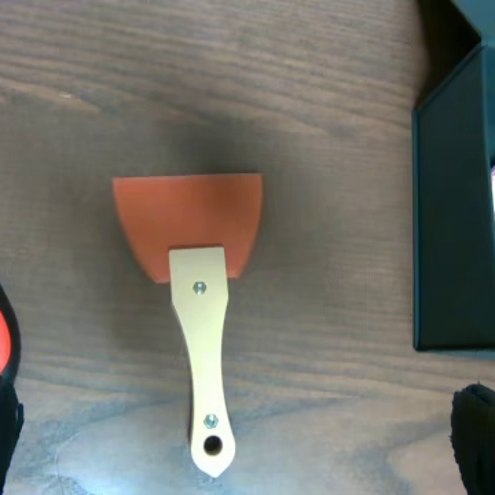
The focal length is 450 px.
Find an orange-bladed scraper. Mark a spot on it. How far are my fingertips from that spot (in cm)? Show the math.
Where the fingertips would meet: pixel (234, 406), depth ≈ 9.5 cm
Orange-bladed scraper: pixel (187, 213), depth ≈ 28.2 cm
Ahead = object depth − fingertip depth = 28.2 − 9.5 = 18.7 cm
Right of the fingertips ≈ -3.1 cm
Down from the fingertips ≈ -5.6 cm
Straight-line distance = √(ahead² + right² + down²) = √(18.7² + (-3.1)² + (-5.6)²) = 19.8 cm
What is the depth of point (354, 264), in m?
0.30
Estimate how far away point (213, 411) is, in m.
0.25
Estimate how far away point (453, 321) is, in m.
0.26
